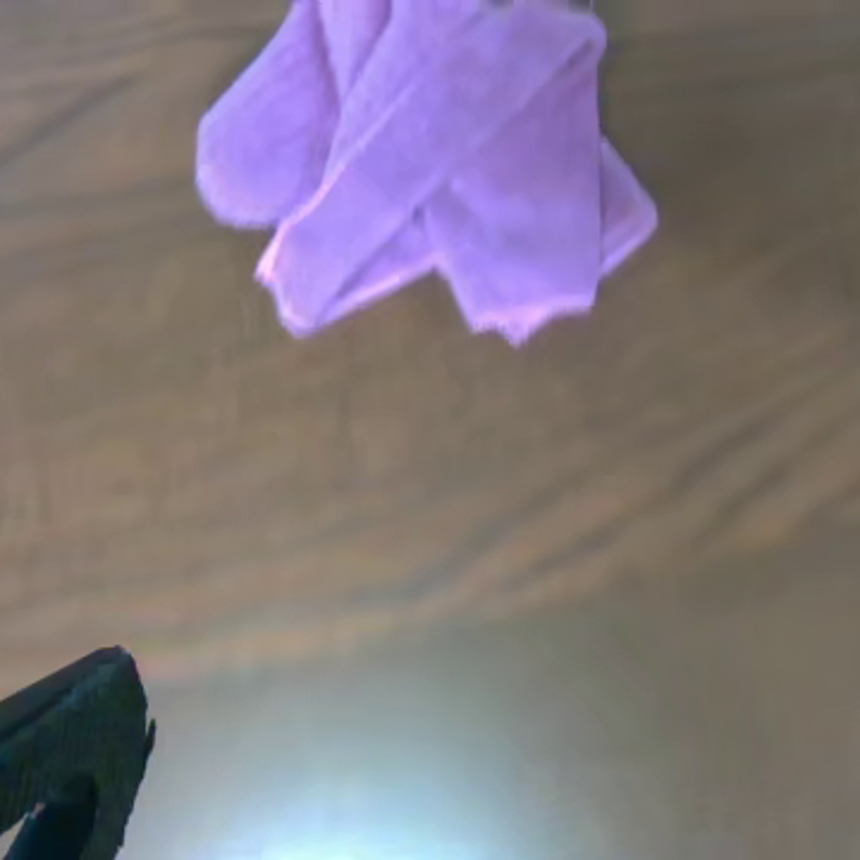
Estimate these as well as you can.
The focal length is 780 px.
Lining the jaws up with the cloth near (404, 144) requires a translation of 4.2 cm to the left and 4.5 cm up.
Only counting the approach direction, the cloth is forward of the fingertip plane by 25.7 cm.
